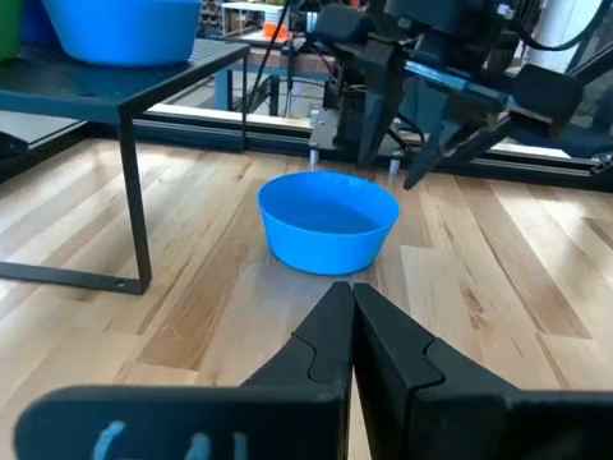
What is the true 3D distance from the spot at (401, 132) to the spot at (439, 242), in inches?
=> 10.8 in.
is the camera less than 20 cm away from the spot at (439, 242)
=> No.
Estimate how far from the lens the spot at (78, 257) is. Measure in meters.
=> 0.329 m.
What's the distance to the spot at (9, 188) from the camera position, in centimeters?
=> 41.7 cm.
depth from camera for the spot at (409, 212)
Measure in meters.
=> 0.445 m.
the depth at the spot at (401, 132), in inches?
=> 24.3 in.
